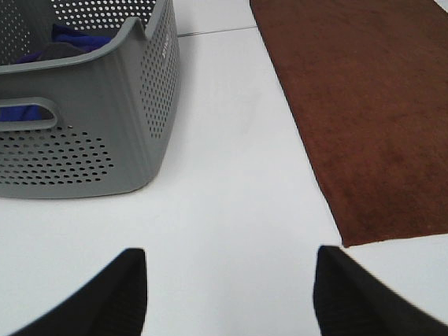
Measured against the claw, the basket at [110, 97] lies left.
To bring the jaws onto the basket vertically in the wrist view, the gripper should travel 9 mm up.
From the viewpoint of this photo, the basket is 358 mm away.
